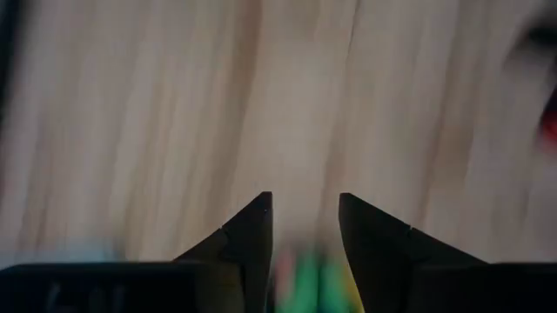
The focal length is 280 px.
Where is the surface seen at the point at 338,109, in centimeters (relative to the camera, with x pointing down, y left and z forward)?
(-6.5, -7.6, 36.5)

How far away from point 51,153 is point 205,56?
8.56 inches

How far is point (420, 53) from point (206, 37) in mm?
285

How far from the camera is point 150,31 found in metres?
0.35

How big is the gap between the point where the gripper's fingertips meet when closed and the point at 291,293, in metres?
0.24

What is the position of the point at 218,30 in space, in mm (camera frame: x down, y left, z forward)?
(-164, 80, 358)

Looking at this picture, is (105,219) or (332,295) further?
(105,219)

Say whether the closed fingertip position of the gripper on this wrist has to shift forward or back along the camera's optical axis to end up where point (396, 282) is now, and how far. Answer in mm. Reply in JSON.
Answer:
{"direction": "back", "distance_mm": 45}

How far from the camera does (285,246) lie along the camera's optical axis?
347 millimetres

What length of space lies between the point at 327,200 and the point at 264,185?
82mm

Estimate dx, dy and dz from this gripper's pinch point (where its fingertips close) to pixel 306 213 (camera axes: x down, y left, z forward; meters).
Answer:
(0.048, -0.023, 0.242)

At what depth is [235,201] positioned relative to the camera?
0.34 m

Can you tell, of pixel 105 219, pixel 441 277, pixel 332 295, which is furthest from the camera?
pixel 105 219

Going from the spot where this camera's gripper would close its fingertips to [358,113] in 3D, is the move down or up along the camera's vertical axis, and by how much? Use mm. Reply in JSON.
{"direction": "up", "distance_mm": 79}

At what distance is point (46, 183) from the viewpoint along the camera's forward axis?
328 mm

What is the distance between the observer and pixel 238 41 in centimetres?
35.9

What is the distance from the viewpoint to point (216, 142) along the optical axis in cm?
34.8

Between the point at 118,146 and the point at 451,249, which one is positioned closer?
the point at 451,249

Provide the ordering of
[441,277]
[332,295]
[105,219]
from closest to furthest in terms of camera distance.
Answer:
1. [441,277]
2. [332,295]
3. [105,219]

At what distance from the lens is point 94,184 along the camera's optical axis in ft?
1.09

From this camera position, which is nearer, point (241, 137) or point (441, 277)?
point (441, 277)

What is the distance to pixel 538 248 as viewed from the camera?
0.38 m

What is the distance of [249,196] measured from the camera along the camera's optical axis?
347mm

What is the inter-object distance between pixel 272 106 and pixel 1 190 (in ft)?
1.09

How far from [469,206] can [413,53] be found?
0.22m

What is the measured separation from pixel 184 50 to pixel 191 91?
0.174ft

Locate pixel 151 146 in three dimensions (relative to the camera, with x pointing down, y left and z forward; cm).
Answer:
(-1.6, 15.6, 34.1)
